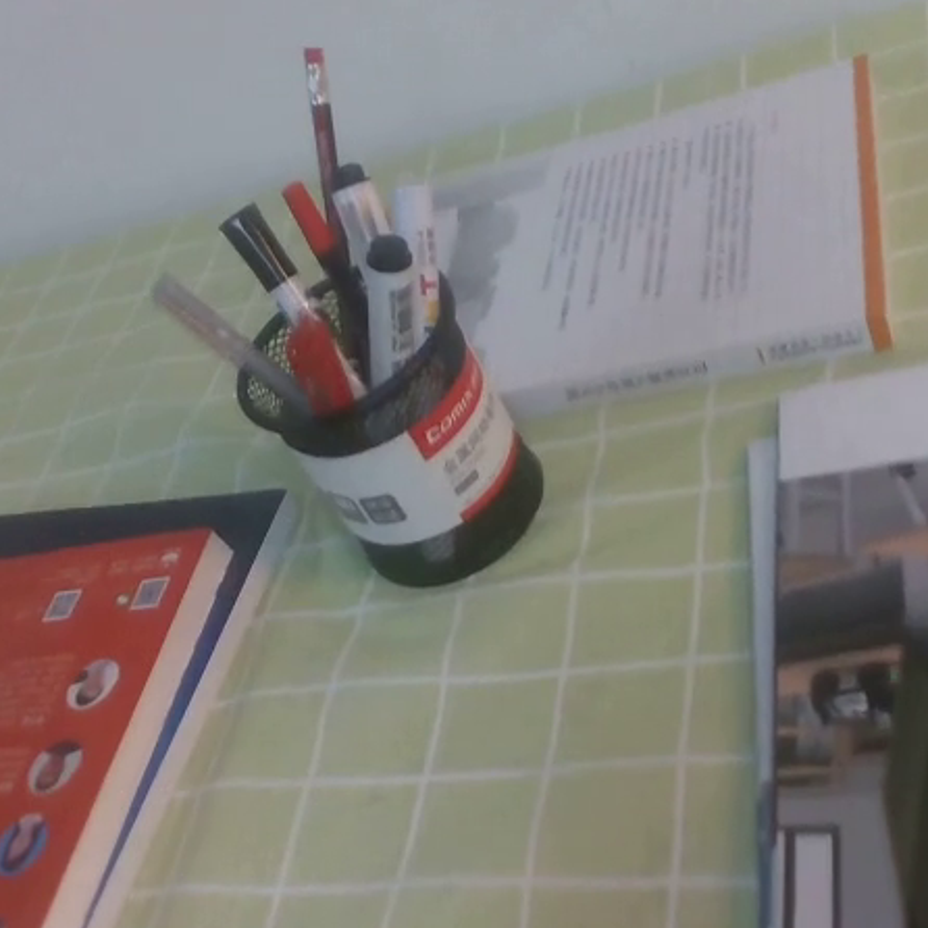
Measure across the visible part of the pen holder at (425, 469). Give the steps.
Real size: about 7.7 cm
Opposite edges: (321, 491), (499, 401)
Size in the image = sqrt((499 - 321)^2 + (491 - 401)^2) = 199 px
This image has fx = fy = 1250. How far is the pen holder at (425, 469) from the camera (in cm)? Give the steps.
Depth = focal length * real size / size in the image = 1250 * 7.7 / 199 = 48.4 cm
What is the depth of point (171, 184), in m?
0.839
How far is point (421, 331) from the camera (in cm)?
44.9
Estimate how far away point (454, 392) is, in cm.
46.1
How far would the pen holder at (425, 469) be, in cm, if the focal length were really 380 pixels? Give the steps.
Depth = focal length * real size / size in the image = 380 * 7.7 / 199 = 14.7 cm
